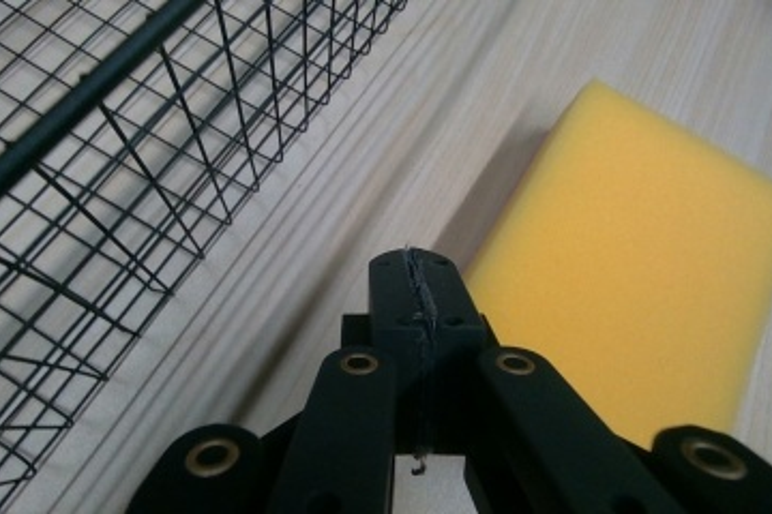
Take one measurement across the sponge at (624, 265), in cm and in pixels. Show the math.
Physical size ≈ 7.0 cm
Edge pixels: (512, 201), (758, 343)
Size in pixels = sqrt((758 - 512)^2 + (343 - 201)^2) = 284 px
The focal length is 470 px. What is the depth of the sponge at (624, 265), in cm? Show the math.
Depth = focal length * physical size / size in pixels = 470 * 7.0 / 284 = 11.6 cm
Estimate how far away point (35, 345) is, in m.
0.12
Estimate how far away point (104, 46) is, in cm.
15.7
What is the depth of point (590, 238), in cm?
12.1
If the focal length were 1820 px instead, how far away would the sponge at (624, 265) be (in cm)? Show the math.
Depth = focal length * physical size / size in pixels = 1820 * 7.0 / 284 = 44.9 cm
